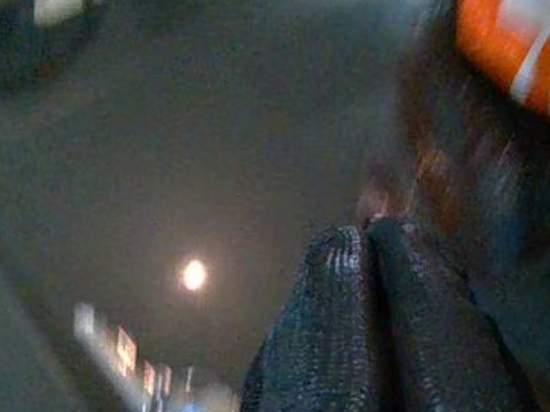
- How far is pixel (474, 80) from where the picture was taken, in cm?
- 17.8 centimetres.
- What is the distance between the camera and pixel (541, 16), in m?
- Somewhere near 0.153 metres.
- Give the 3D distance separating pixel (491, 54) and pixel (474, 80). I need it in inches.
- It's about 0.4 inches.
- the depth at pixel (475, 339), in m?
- Somewhere near 0.064 metres.
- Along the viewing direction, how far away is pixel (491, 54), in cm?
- Somewhere near 17.5 centimetres.
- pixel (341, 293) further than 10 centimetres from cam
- no
